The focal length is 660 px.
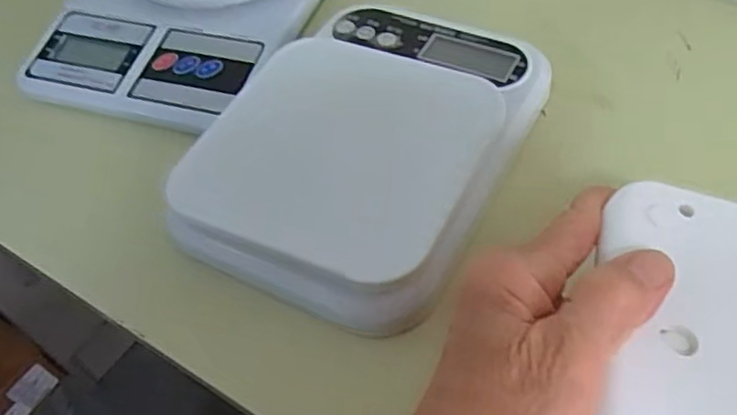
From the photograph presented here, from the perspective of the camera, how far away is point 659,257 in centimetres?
22.7

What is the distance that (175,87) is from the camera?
40.2cm

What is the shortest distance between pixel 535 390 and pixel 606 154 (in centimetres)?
18.6

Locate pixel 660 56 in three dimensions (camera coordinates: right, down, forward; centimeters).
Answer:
(17.2, -8.9, 37.9)

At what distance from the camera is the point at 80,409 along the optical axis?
1137 mm

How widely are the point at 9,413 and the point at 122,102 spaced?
89.6cm

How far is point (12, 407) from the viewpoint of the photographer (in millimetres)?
1095

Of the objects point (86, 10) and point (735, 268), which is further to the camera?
point (86, 10)

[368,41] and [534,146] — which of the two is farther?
[368,41]

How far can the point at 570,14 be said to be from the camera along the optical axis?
0.412 metres

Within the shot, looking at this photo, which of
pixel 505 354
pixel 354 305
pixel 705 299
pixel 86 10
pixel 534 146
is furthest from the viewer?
pixel 86 10

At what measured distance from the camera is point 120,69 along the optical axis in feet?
1.351

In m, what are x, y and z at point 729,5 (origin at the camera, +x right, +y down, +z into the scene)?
(0.223, -0.125, 0.396)

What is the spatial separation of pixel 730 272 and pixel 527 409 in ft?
0.335

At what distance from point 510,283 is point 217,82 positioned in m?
0.242

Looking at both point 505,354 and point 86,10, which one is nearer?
point 505,354

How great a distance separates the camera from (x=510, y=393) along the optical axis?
196 mm

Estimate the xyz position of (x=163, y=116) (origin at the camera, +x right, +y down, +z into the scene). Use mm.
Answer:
(-123, -55, 407)

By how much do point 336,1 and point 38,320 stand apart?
2.592 ft

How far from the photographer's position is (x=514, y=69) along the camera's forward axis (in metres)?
0.359

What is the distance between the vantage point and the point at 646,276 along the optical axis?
0.220 m

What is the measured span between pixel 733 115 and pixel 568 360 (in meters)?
0.228

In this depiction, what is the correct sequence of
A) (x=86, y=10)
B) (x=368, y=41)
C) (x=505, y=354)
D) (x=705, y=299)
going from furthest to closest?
(x=86, y=10)
(x=368, y=41)
(x=705, y=299)
(x=505, y=354)
